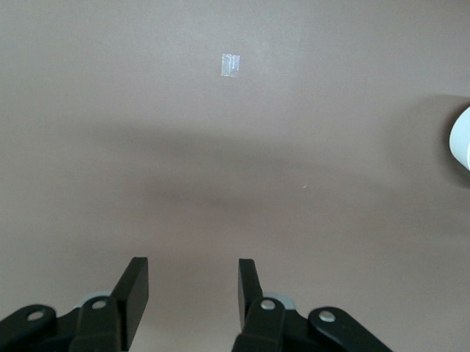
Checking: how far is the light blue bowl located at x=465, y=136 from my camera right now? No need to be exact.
431 millimetres
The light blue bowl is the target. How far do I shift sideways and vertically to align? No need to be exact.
341 millimetres to the right, 57 millimetres up
